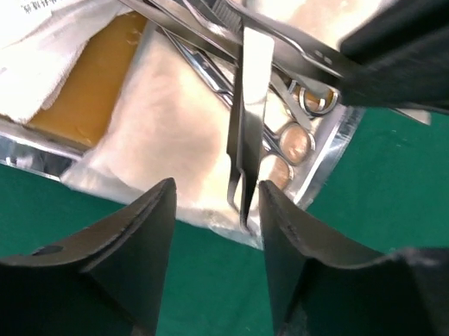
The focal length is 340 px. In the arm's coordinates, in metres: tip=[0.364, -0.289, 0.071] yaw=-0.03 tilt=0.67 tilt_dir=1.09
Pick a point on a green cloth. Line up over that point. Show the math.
Green cloth: pixel (408, 183)
Where the gripper would land: (200, 163)
Error right in the image ≈ 0.170 m
Error up in the image ≈ -0.041 m
Image right, in the arm's axes = (cos(yaw), sin(yaw)) = (cos(-0.03), sin(-0.03)) = (1.000, -0.030)
Image up, in the arm's axes = (-sin(yaw), cos(yaw)) = (0.030, 1.000)
Move = error right · image right + error up · image up = 0.170 · (1.000, -0.030) + (-0.041) · (0.030, 1.000) = (0.169, -0.046) m
New position = tip + move = (0.364, -0.289) + (0.169, -0.046) = (0.533, -0.335) m
Distance to move = √(0.169² + (-0.046)²) = 0.175 m
Lined up before the move (within 0.02 m)? 0.175 ≥ 0.02, so no
